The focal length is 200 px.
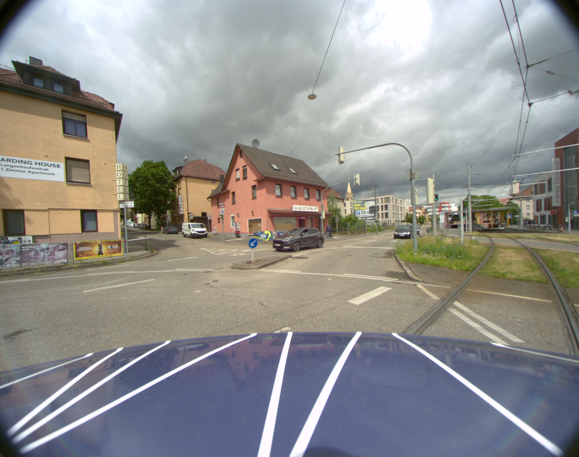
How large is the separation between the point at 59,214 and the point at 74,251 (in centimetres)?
369

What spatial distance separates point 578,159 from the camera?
32833mm

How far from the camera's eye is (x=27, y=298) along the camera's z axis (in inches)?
202

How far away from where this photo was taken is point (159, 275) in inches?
291

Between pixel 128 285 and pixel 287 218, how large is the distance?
54.5ft

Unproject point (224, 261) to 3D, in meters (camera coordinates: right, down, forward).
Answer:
(-3.35, 1.57, 10.34)

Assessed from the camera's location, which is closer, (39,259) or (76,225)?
(39,259)

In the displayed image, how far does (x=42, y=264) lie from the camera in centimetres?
827

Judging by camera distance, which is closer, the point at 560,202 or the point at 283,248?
the point at 283,248

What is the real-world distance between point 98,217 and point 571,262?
914 inches

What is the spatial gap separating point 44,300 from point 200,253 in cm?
862

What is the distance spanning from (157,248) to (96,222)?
18.7ft

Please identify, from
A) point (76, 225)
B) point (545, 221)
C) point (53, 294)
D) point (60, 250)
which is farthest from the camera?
point (545, 221)

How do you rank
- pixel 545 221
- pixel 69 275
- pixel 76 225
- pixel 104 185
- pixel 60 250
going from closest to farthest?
pixel 69 275 < pixel 60 250 < pixel 76 225 < pixel 104 185 < pixel 545 221

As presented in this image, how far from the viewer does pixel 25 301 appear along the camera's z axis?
16.2 feet

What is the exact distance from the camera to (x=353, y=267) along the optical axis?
8.76m

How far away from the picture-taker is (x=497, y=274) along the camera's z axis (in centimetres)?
695

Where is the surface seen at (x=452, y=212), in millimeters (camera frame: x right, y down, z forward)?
(48058, -5387, 60301)

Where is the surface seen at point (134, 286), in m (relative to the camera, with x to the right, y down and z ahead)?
(-4.71, 1.67, 6.13)

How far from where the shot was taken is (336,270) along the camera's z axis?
324 inches

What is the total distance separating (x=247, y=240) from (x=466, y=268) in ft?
58.9

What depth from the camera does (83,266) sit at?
926cm

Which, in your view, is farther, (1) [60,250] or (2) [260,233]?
(2) [260,233]
